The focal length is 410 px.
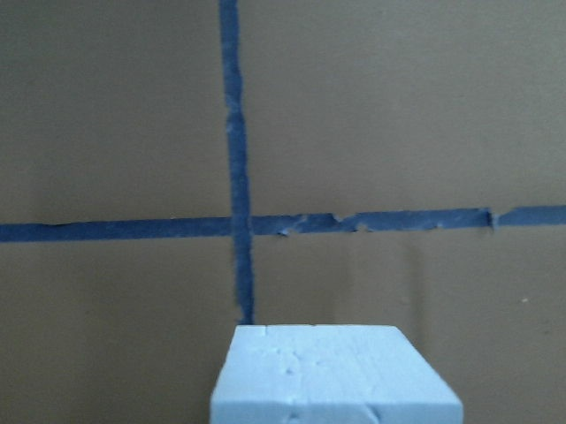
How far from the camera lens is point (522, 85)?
20.2cm

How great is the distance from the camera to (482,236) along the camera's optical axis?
202mm

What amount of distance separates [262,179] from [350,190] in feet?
0.146

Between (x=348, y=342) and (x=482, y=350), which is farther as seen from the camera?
(x=482, y=350)

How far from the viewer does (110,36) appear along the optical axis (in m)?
0.208

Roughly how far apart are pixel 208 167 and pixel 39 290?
106 mm

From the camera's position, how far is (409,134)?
0.668 ft

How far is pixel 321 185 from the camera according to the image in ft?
0.669

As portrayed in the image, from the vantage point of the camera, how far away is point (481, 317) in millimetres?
201

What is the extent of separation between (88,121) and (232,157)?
0.247ft

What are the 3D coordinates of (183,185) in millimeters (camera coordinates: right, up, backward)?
(-51, 12, -205)

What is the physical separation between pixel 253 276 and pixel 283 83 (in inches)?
3.85

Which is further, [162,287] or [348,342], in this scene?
[162,287]

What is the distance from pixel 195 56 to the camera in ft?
0.677

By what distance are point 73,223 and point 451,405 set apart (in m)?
0.185

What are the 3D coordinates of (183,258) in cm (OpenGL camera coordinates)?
(-5.0, -2.4, -20.5)

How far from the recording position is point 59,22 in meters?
0.208

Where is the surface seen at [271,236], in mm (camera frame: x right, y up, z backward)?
(-6, -13, -204)

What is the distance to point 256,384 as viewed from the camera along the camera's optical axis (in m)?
0.116

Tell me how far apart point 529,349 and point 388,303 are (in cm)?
7.2
